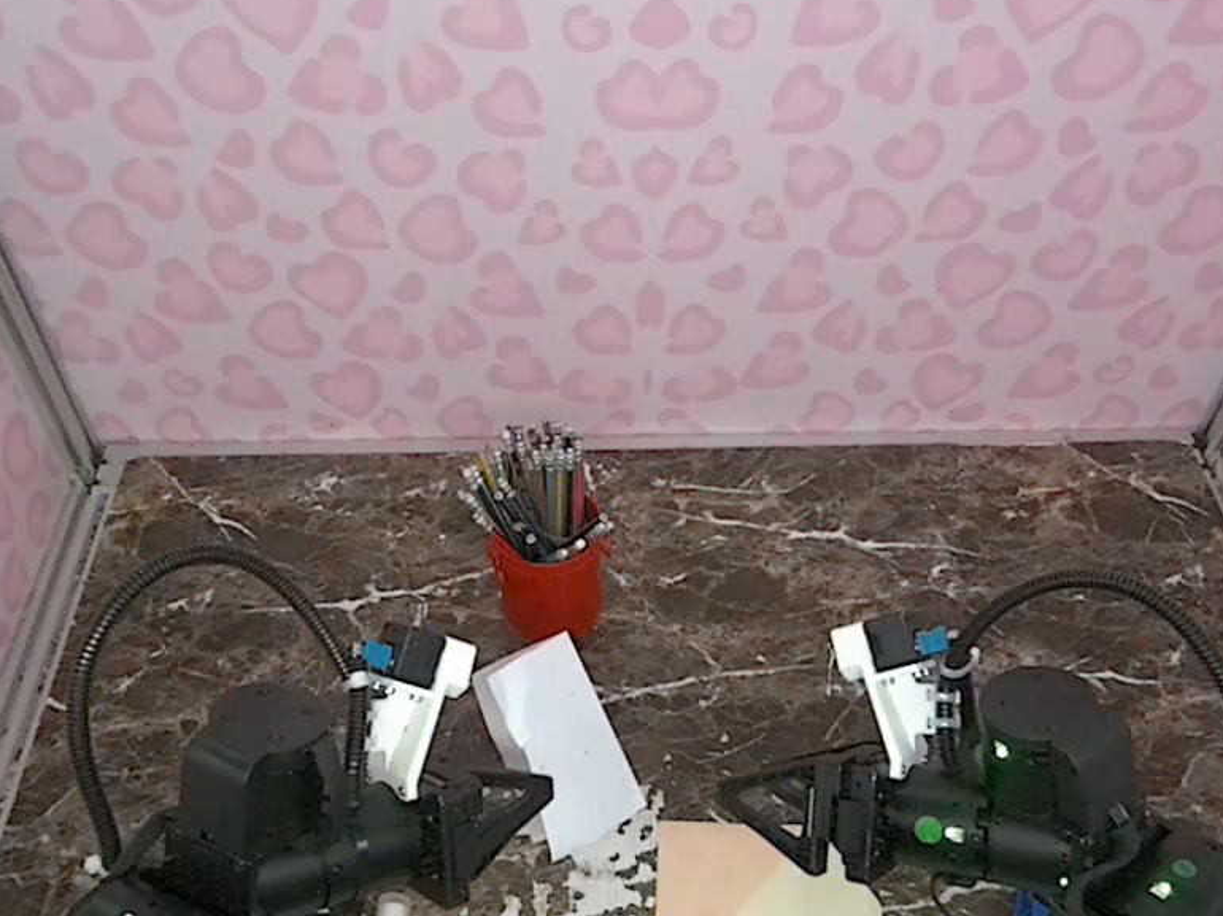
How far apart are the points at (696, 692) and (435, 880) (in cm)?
44.9
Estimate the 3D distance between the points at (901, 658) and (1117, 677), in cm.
47.2
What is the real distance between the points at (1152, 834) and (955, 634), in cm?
14.2
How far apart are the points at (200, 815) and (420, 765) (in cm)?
12.5
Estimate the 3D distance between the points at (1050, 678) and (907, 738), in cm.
10.2
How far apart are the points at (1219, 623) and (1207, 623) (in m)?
0.011
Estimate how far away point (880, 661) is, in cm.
68.2
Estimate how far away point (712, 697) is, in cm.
103.9
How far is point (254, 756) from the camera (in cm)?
54.2
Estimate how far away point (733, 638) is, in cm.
108.0
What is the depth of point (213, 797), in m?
0.544
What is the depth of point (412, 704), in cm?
65.3
